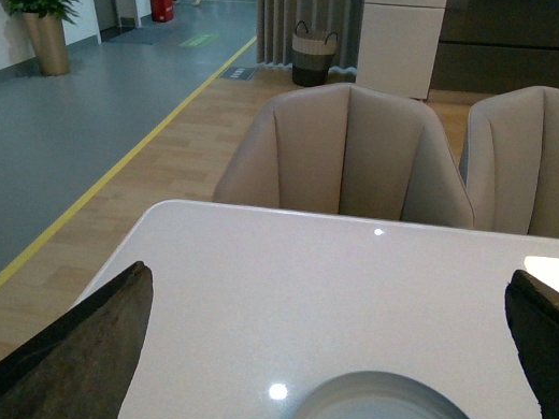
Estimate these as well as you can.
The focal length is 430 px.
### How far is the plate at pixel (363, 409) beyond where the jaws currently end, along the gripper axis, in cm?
19.2 centimeters

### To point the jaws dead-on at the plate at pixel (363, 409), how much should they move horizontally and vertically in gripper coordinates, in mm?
right by 71 millimeters and down by 350 millimeters

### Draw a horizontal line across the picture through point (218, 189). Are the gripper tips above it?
no

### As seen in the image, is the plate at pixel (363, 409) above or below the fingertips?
below

